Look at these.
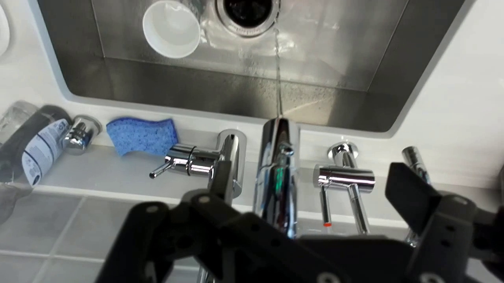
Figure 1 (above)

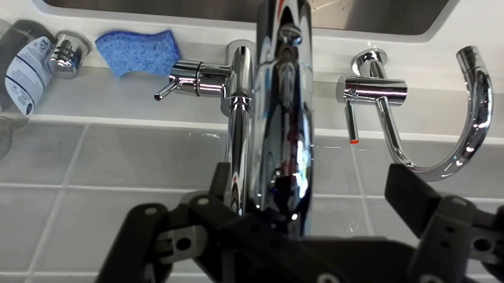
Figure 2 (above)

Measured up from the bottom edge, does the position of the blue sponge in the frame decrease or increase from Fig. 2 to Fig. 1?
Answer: decrease
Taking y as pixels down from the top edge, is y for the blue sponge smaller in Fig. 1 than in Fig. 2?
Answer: no
